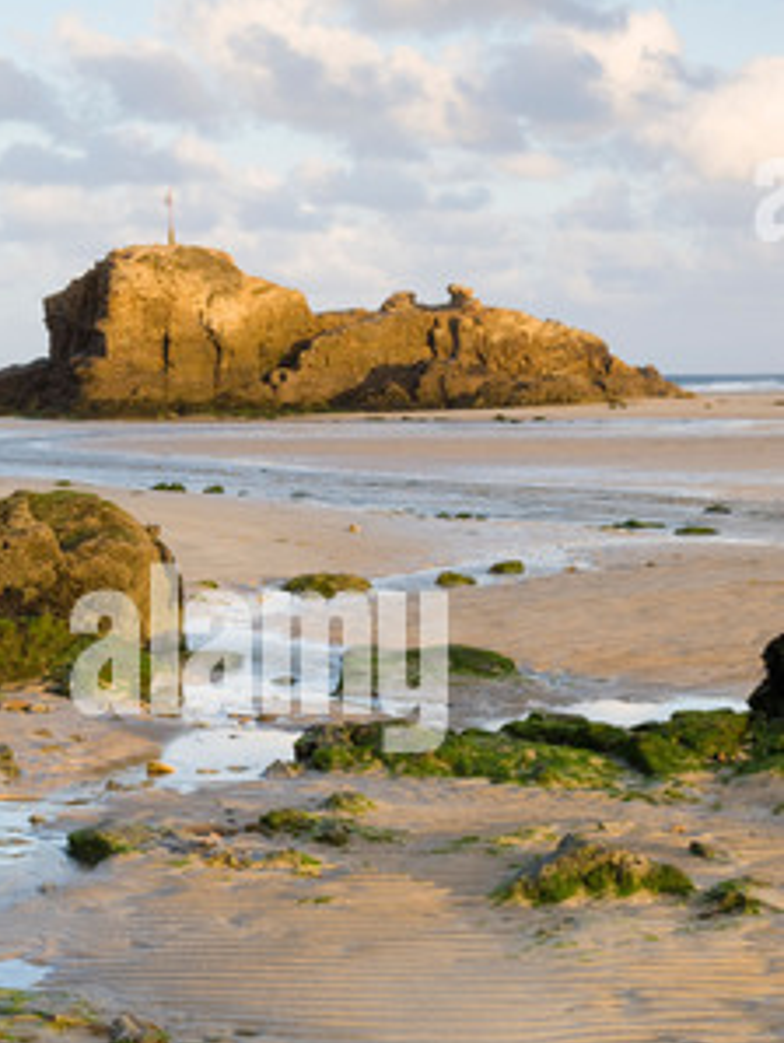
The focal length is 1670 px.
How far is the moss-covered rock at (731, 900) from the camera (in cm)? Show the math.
Endpoints: (698, 903), (765, 902)
Actual span ≈ 29.2 cm
Span in the image = √((765 - 698)² + (903 - 902)²) = 67 px
Distance = focal length · actual span / span in the image = 1670 · 29.2 / 67 = 727.8 cm
